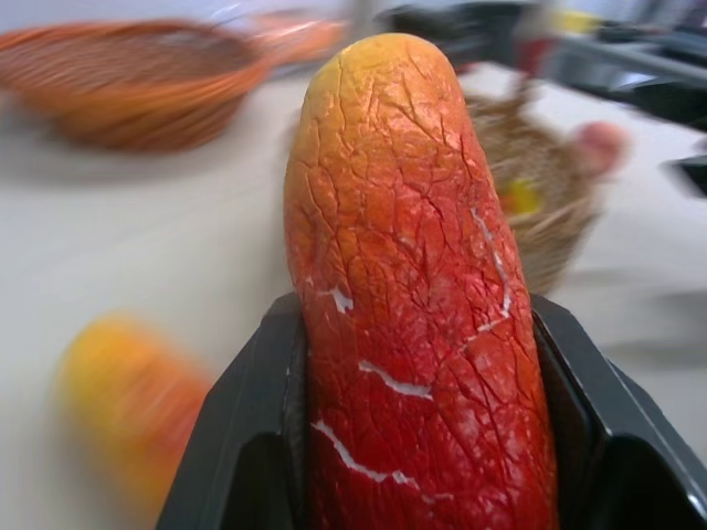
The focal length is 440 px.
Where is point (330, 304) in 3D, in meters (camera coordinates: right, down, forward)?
(-0.003, 0.006, 0.068)

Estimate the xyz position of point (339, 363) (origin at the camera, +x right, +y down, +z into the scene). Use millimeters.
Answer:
(-2, 14, 65)

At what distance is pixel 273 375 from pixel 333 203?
2.9 centimetres

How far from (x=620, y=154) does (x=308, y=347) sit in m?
0.481

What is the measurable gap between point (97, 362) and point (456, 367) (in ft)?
0.522

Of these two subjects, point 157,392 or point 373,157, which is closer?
point 373,157

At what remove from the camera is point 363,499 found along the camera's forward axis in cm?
5.8

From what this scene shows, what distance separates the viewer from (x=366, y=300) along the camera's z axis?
0.065 metres

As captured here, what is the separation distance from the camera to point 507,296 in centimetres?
6.7

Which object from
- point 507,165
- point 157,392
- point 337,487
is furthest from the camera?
point 507,165

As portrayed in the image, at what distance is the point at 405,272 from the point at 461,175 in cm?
2.2

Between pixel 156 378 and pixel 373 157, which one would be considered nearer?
pixel 373 157

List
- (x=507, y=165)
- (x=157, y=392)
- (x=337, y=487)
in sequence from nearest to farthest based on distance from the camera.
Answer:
1. (x=337, y=487)
2. (x=157, y=392)
3. (x=507, y=165)

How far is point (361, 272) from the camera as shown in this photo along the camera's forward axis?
6.7 centimetres

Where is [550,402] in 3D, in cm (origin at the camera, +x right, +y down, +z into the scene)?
(3.0, 2.0, 6.5)

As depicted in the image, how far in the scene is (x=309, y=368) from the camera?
0.069 m

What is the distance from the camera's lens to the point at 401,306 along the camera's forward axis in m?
0.064

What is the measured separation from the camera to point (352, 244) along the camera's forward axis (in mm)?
69

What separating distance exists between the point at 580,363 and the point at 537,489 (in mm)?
19

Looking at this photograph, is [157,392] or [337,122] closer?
[337,122]

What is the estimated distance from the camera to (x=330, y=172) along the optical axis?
0.075m

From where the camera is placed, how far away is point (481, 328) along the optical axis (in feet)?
0.207
